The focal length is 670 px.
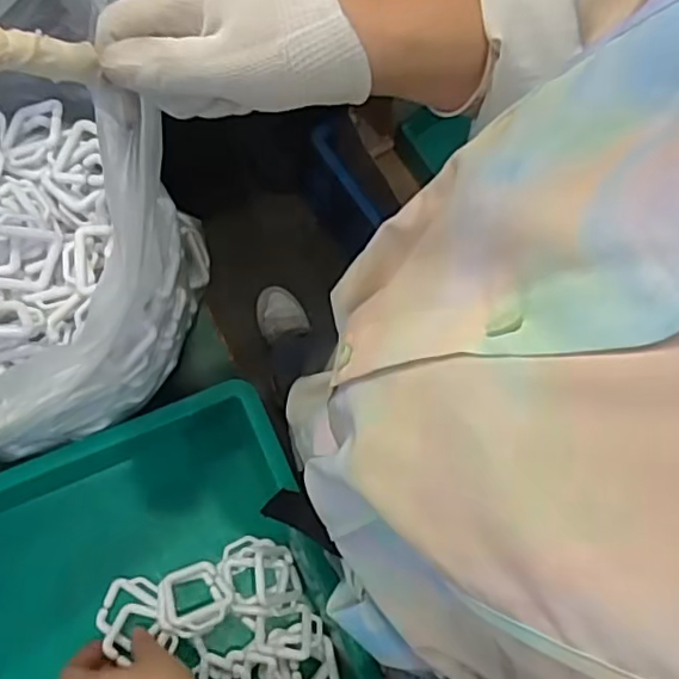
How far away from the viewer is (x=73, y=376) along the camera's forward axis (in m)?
0.364

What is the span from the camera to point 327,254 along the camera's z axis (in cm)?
152.5

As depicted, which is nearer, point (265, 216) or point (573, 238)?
point (573, 238)

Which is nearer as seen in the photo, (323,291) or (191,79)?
(191,79)

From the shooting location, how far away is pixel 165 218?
0.471 m

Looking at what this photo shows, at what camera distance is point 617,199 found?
21.2cm

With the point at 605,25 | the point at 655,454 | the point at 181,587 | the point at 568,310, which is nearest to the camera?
the point at 655,454

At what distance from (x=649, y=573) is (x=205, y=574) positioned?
42.3 centimetres

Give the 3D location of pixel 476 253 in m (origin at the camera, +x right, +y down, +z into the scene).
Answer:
(0.047, -0.029, 0.249)

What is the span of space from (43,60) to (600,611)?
286 mm

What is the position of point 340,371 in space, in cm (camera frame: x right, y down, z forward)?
(-0.1, 1.5, 29.3)

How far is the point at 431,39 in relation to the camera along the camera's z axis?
1.048 feet

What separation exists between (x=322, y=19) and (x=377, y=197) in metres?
1.007

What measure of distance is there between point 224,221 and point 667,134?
1.330m

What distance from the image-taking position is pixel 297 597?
0.535 metres

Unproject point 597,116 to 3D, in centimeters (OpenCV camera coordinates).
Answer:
(7.7, -6.8, 22.7)

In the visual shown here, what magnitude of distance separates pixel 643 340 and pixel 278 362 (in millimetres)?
1119

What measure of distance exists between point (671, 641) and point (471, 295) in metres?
0.125

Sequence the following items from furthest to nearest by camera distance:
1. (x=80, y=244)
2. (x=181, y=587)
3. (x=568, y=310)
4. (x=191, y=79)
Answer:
1. (x=181, y=587)
2. (x=80, y=244)
3. (x=191, y=79)
4. (x=568, y=310)

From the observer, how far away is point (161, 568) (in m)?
0.529

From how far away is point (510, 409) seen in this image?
0.208 metres

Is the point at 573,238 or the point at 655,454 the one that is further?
the point at 573,238

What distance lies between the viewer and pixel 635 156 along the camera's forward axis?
8.48 inches
